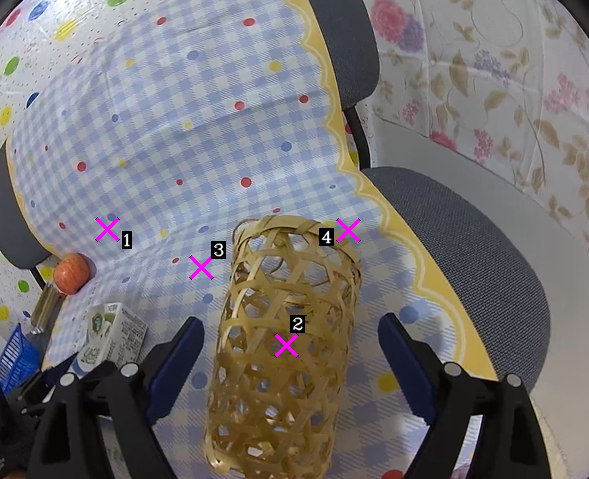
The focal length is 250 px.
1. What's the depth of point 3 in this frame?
25.7 centimetres
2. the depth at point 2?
10.1 centimetres
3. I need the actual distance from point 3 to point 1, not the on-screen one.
21.4 centimetres
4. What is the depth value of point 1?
31.5 centimetres
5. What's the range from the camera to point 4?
24.6 centimetres
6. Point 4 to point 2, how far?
16.5 centimetres
